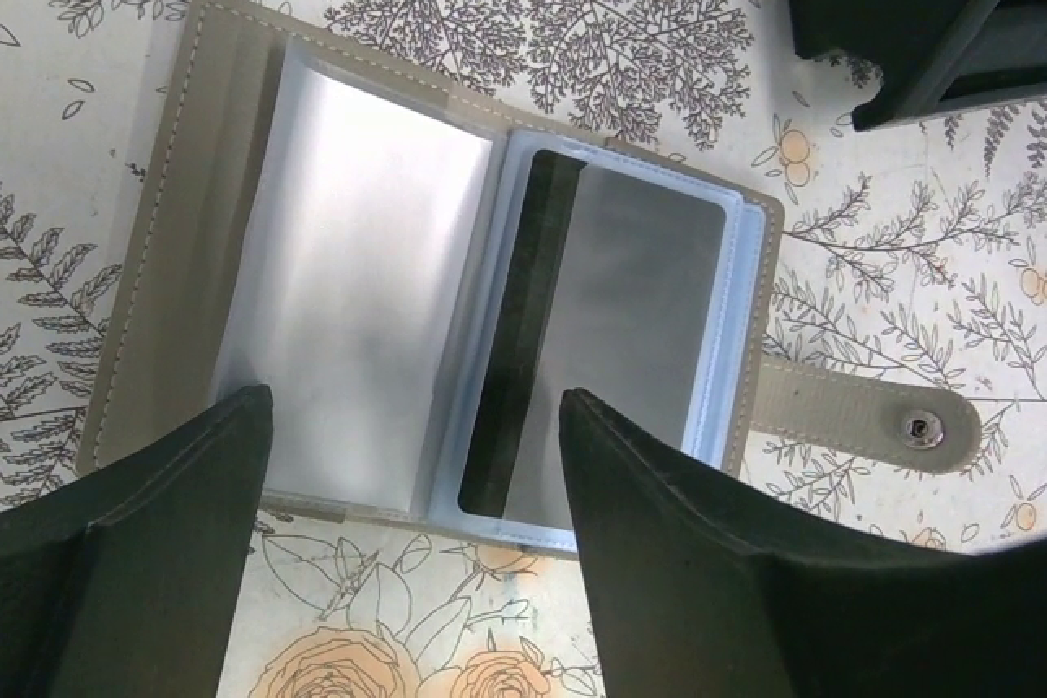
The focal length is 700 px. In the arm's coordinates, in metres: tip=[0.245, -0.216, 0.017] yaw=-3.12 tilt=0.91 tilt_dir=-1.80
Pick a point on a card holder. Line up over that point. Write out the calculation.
Card holder: at (228, 290)
Going straight down, the gripper lands at: (405, 398)
Gap right in the image ≈ -0.037 m
Gap up in the image ≈ 0.024 m
Image right, in the arm's axes = (cos(yaw), sin(yaw)) = (cos(-3.12), sin(-3.12)) = (-1.000, -0.022)
Image up, in the arm's axes = (-sin(yaw), cos(yaw)) = (0.022, -1.000)
Move = gap right · image right + gap up · image up = -0.037 · (-1.000, -0.022) + 0.024 · (0.022, -1.000) = (0.038, -0.023) m
New position = tip + move = (0.245, -0.216) + (0.038, -0.023) = (0.283, -0.239) m
Length of the move = √(0.038² + (-0.023)²) = 0.044 m
Lined up to begin with (within 0.02 m)? 0.044 ≥ 0.02, so no
